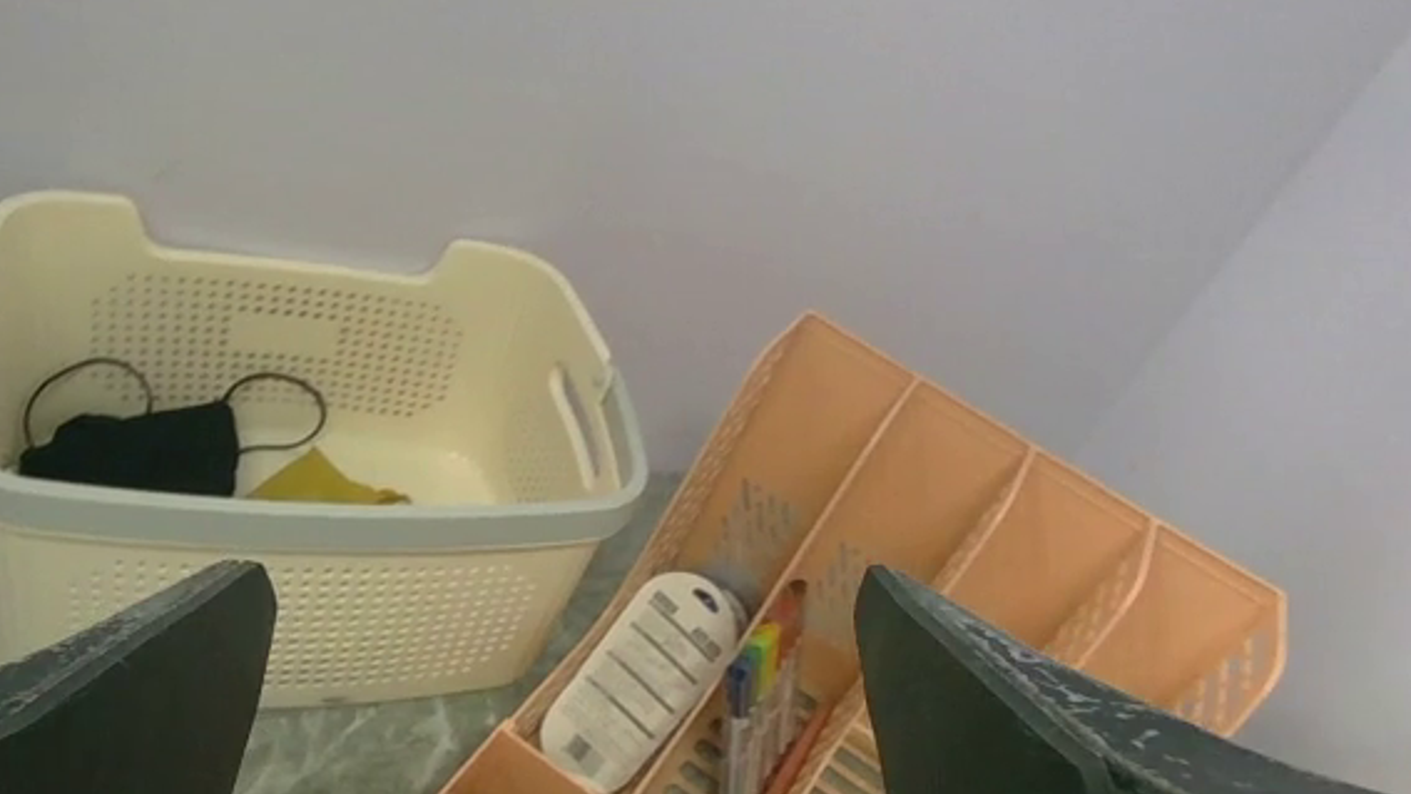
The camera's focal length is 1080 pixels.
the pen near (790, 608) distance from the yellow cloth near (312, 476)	37 centimeters.
